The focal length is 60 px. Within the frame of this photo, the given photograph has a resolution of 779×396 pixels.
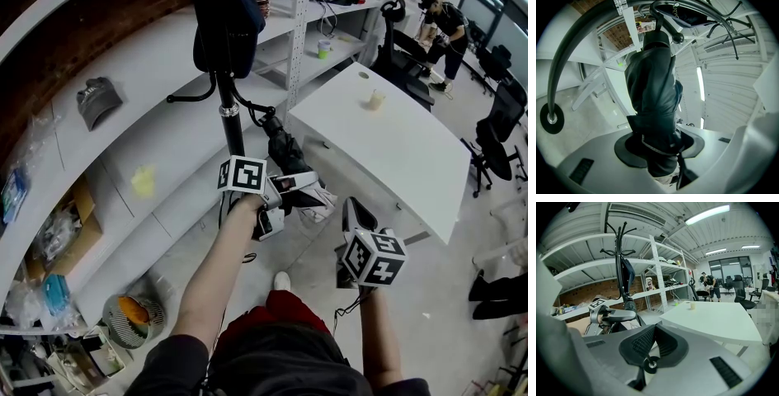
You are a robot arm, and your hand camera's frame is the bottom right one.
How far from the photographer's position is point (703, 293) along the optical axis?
1379 mm

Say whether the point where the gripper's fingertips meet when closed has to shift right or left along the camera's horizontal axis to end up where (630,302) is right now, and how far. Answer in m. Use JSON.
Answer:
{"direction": "left", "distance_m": 0.104}

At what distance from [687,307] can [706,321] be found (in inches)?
13.24

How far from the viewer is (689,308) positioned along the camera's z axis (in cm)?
59.7

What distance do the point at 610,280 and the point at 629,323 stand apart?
4.011 feet

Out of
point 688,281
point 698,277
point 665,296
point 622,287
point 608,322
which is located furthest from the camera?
point 698,277

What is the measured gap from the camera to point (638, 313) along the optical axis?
119.3 cm

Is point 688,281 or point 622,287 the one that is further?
point 688,281

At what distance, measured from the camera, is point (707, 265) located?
307.6cm

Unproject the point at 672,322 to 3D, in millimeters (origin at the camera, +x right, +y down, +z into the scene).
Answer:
(124, 202, 441)

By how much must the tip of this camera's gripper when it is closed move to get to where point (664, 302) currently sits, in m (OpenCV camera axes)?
(0.117, 0.028, 0.764)

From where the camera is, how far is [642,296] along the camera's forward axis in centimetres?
66.7

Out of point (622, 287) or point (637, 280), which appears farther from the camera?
point (637, 280)

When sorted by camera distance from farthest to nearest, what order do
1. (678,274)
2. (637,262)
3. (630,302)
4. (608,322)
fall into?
(678,274)
(637,262)
(630,302)
(608,322)

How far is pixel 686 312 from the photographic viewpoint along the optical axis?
20.91 inches

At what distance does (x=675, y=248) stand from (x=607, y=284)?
2.575 meters

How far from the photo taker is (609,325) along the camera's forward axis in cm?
13.5

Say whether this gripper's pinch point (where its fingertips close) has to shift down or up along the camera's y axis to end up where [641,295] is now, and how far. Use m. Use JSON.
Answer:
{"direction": "up", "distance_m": 0.084}

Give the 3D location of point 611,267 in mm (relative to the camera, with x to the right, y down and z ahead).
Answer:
(-570, -388, 562)

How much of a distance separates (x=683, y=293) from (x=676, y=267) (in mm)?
893

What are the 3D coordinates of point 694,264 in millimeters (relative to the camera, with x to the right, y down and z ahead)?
(3024, -2729, 3753)

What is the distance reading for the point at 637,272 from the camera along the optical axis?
3.573 feet

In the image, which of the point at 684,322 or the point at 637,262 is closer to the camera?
the point at 684,322

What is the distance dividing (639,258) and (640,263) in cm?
74.8

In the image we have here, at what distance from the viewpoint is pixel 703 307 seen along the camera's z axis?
0.538 m

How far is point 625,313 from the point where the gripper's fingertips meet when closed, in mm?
92

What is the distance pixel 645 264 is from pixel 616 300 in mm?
630
